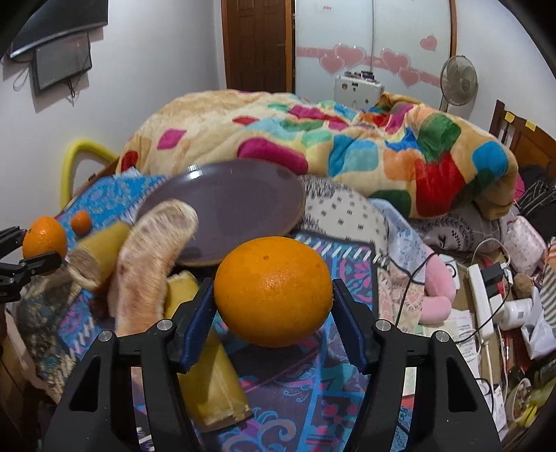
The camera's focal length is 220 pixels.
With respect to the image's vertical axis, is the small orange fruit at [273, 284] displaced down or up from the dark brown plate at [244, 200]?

down

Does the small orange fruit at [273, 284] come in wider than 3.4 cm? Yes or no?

yes

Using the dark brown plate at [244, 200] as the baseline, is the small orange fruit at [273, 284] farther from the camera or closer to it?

closer

